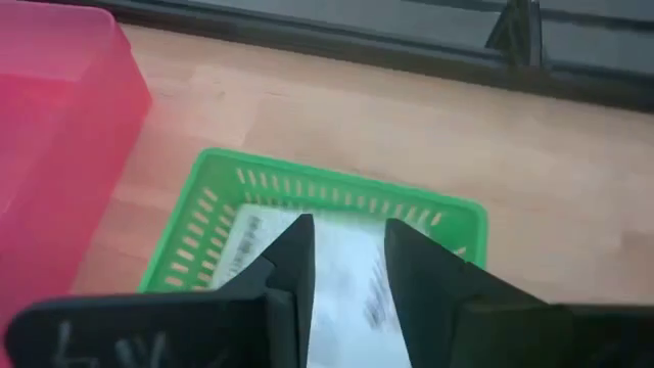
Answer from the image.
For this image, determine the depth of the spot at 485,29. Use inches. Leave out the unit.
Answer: 10.7
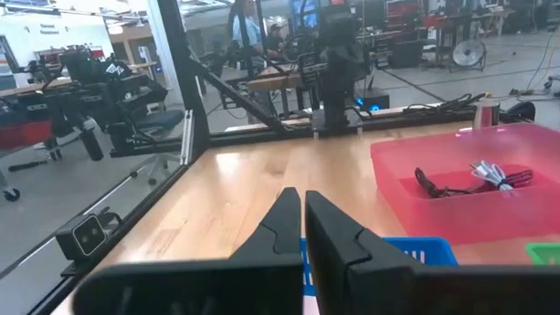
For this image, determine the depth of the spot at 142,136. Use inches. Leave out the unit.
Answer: 34.4
